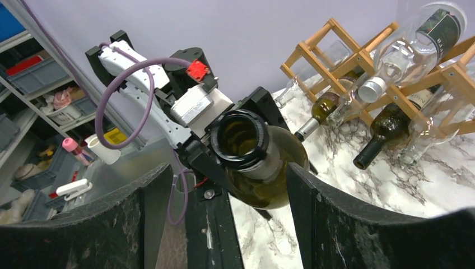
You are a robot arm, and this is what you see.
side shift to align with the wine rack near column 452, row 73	33 centimetres to the right
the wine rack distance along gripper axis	23 centimetres
